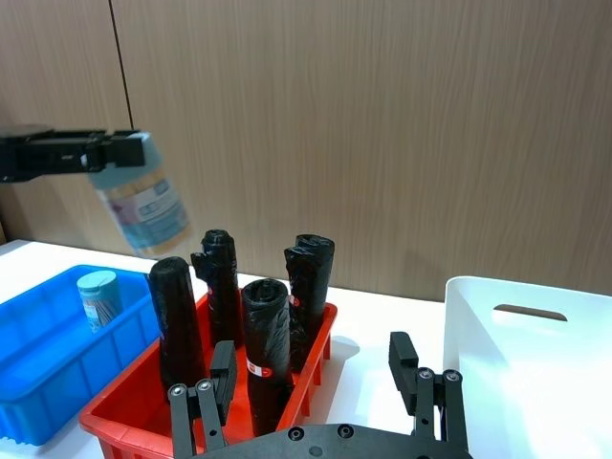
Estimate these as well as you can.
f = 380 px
camera to the spot at (258,349) longer than camera to the spot at (365,348)? Yes or no? No.
quick q: the spot at (546,428) under 20cm from the cam? Yes or no? No.
What's the as-the-crow-flies distance from the spot at (504,337) to the spot at (303,328)? Tell me briefly. Somewhere around 24.8cm.
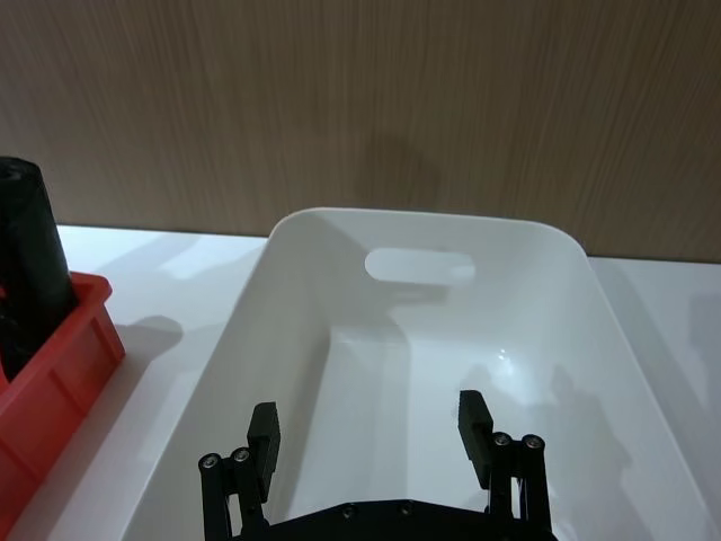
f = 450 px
camera to the spot at (339,418) longer than camera to the spot at (501,201)? Yes or no? No.
quick q: the spot at (621,520) under 10cm from the cam? Yes or no? No.
What's the as-the-crow-flies distance from the spot at (303,281) to the spot at (690,371)? Tell me briefly. Somewhere around 32.4cm.
